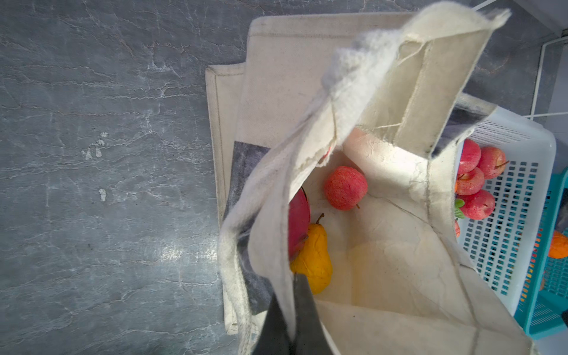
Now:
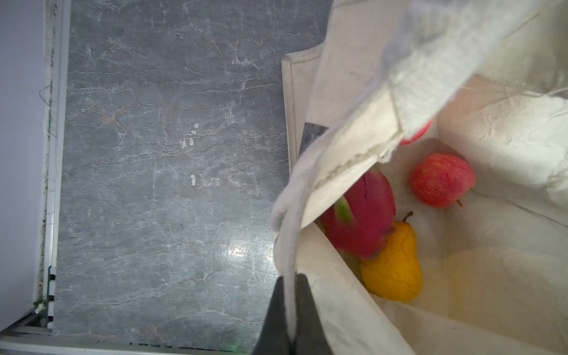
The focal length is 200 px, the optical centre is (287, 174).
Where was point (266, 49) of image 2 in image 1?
[187, 57]
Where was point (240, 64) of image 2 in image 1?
[157, 69]
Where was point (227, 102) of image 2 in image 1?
[143, 110]
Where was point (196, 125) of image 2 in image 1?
[104, 134]
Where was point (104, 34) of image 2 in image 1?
out of view
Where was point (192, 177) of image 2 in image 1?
[101, 191]
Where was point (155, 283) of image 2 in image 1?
[55, 314]
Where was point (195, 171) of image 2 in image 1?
[105, 185]
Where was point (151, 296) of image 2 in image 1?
[51, 329]
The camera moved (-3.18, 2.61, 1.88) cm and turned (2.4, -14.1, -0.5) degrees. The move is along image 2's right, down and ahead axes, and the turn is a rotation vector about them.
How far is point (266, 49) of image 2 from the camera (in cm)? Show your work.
Match in image 1: (187, 57)
Lens distortion: small, but non-square pixels can throw off triangulation
Depth ≈ 26.7 cm
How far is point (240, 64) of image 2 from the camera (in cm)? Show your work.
Match in image 1: (157, 69)
Lens distortion: small, but non-square pixels can throw off triangulation
Depth ≈ 26.6 cm
